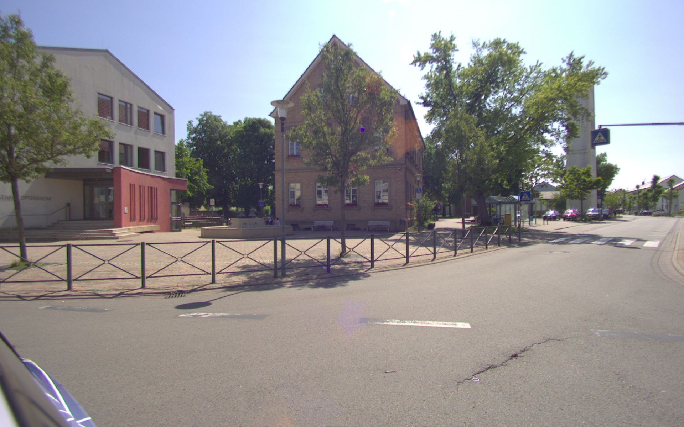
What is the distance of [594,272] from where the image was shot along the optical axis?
9.30 metres

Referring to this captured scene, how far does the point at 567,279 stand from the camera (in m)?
8.38

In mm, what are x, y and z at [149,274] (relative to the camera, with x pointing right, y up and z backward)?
(-5234, -1690, -9954)

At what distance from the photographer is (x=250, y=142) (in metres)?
47.3

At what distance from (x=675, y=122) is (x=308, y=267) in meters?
19.4

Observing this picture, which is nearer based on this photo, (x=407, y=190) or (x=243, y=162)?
(x=407, y=190)

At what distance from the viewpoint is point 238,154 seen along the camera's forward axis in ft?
152

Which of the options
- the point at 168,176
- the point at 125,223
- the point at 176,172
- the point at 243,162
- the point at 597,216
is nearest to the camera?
the point at 125,223

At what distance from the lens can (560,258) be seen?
39.9 ft

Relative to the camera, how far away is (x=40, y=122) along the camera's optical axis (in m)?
10.7

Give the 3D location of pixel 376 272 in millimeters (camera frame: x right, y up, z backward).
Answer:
(1146, -1672, -10200)

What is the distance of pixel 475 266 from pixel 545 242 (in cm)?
1055

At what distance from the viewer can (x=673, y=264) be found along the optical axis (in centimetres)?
1058

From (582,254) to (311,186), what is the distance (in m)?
20.6

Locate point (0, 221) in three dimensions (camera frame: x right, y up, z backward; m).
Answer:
(-19.14, -0.52, -20.27)

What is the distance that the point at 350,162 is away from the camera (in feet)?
41.7

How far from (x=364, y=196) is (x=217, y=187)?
25.0m

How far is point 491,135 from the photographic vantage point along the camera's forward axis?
2379 cm

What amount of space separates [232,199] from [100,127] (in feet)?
147

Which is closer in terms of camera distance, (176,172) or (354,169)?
(354,169)

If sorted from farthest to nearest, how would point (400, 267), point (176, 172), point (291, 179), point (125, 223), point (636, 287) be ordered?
point (176, 172) > point (291, 179) > point (125, 223) > point (400, 267) > point (636, 287)

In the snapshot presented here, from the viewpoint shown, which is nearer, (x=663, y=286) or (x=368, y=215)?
(x=663, y=286)

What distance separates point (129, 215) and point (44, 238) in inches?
196
